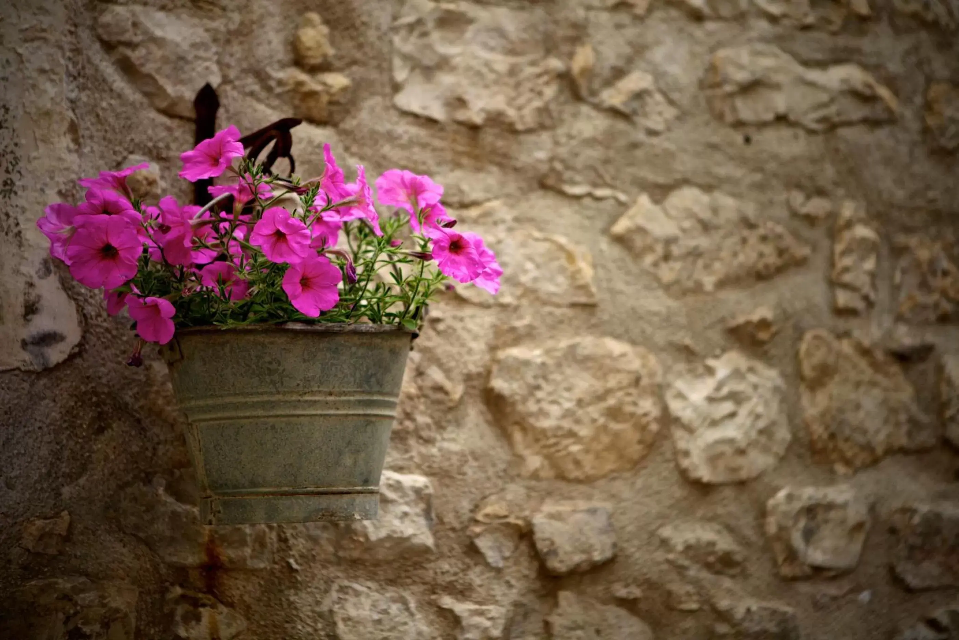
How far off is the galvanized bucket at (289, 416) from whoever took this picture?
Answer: Around 137 cm.
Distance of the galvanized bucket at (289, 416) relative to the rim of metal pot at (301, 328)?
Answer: Around 9 cm.
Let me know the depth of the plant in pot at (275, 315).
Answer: Around 137 cm.
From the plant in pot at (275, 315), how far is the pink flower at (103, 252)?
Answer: Around 17 cm.
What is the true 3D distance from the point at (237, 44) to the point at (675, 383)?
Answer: Around 64 cm.
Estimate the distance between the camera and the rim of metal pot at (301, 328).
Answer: Around 136 cm.
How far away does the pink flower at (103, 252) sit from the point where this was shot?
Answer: Around 133 cm.
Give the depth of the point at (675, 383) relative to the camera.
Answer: Around 173 cm.
